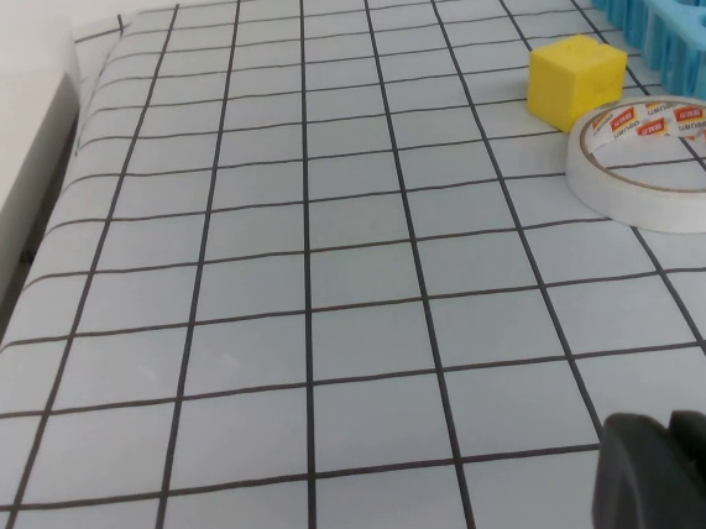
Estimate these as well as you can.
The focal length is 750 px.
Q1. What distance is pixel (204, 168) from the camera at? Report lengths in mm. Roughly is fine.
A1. 414 millimetres.

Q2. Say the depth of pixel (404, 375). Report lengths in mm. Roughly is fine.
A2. 282 millimetres or so.

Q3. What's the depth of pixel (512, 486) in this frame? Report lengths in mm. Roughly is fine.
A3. It's 240 millimetres away.

